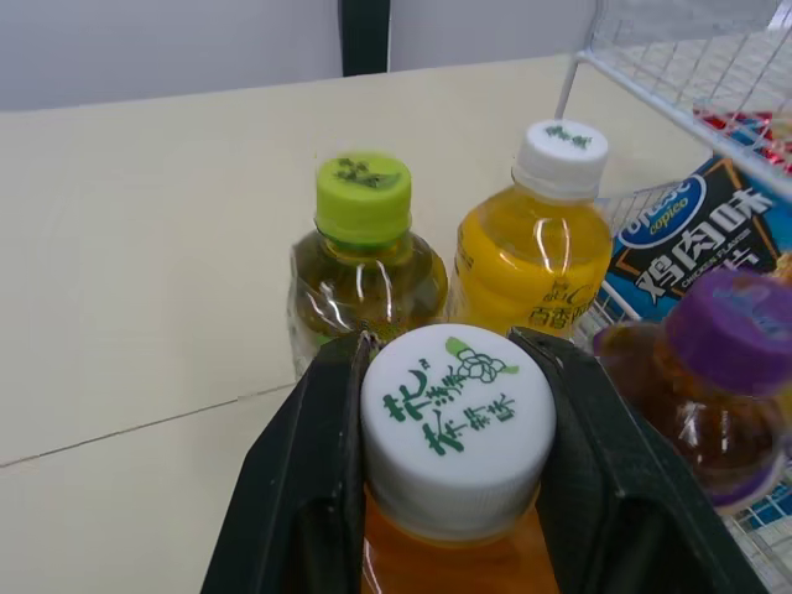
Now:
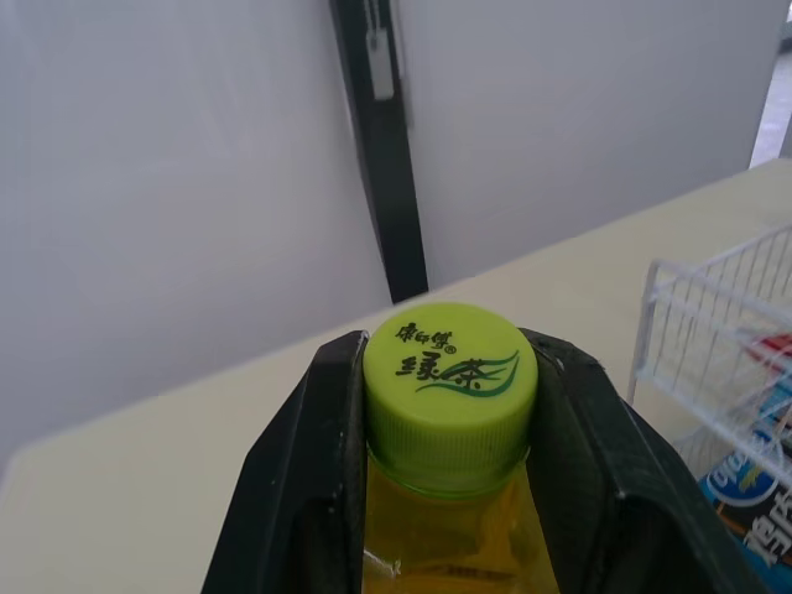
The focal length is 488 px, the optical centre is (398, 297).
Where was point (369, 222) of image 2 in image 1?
out of view
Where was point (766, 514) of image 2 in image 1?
[668, 251]
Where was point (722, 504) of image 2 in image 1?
[627, 249]
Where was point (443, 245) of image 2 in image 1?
[412, 34]
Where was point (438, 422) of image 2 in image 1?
moved
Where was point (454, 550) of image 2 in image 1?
moved
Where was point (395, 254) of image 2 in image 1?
[355, 23]
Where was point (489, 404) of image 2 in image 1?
moved
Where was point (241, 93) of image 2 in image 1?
out of view
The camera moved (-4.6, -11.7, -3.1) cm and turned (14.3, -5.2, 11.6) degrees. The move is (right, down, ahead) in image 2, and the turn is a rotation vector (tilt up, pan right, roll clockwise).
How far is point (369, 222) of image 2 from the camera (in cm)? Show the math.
In image 1: out of view, so can't triangulate
Estimated depth ≈ 72.1 cm
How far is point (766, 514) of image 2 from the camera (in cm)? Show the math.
In image 1: (668, 251)
Lens distortion: small
Corrected for the turn = (668, 251) rotated by (-14.3, 5.2, -11.6) degrees = (724, 312)
Shift in y = 312 − 514 = -202 px
Pixels from centre = 312 − 297 = 15 px
Depth = (focal length × move down − pixels from centre × move ahead) ÷ shift = (488 × (-11.7) − 15 × (-3.1)) ÷ (-202) = (-5709.6 − (-46.5)) ÷ (-202) = -5663.1 ÷ (-202) = 28.0 cm
